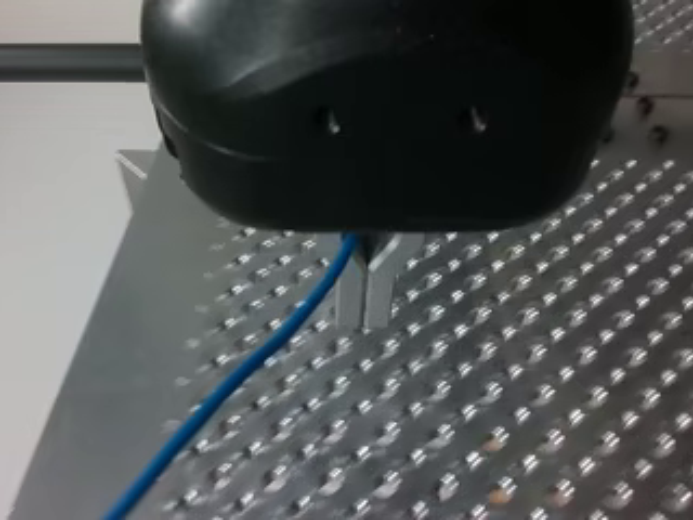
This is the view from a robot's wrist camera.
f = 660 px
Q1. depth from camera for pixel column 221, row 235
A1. Pixel column 221, row 235 has a depth from the camera of 32.7 centimeters.

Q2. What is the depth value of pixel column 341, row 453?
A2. Pixel column 341, row 453 is at a depth of 24.2 centimeters.

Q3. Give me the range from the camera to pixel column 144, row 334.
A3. The image puts pixel column 144, row 334 at a depth of 28.1 centimeters.

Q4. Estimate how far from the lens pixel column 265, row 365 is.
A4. Pixel column 265, row 365 is at a depth of 26.9 centimeters.

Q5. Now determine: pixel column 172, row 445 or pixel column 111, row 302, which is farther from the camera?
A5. Between pixel column 172, row 445 and pixel column 111, row 302, the more distant from the lens is pixel column 111, row 302.

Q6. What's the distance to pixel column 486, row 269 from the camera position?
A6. The distance from the camera to pixel column 486, row 269 is 31.0 centimeters.

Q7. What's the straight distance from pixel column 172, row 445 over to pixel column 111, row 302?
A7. A straight line from pixel column 172, row 445 to pixel column 111, row 302 would be 8.6 centimeters long.

